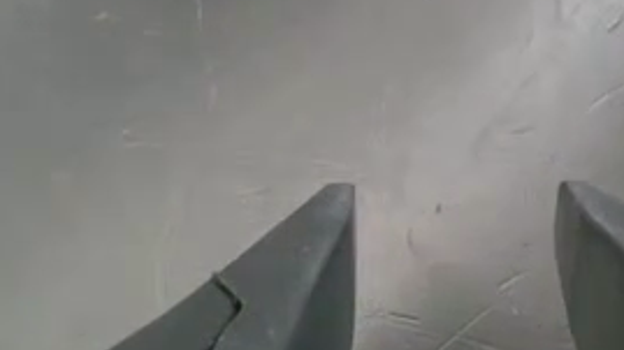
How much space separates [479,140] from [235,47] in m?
0.088

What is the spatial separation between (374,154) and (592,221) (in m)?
0.152

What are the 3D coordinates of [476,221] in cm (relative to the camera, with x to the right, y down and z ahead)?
(5.2, 1.4, 23.3)

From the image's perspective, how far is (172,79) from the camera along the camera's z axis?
0.256m

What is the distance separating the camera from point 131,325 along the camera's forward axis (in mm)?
238

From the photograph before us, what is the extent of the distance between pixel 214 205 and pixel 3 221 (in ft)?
0.220

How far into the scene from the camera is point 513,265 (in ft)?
0.749

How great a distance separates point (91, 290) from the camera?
9.53 inches

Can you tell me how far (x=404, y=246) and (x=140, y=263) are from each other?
0.268ft

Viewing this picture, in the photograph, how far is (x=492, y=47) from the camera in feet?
0.807

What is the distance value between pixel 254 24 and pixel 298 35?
0.053 ft

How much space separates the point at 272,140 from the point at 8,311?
0.095m

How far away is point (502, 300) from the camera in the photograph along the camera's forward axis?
0.742ft

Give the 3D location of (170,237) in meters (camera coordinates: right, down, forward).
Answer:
(-0.043, 0.019, 0.243)

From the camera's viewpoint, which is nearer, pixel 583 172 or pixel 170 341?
pixel 170 341

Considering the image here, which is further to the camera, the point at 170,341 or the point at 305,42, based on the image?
the point at 305,42

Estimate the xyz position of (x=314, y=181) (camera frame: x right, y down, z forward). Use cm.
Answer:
(0.1, 0.2, 24.2)

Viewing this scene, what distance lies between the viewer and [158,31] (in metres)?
0.262

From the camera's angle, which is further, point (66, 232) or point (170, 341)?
point (66, 232)

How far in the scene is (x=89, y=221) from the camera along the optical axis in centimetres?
24.8

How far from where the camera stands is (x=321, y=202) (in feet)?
0.322
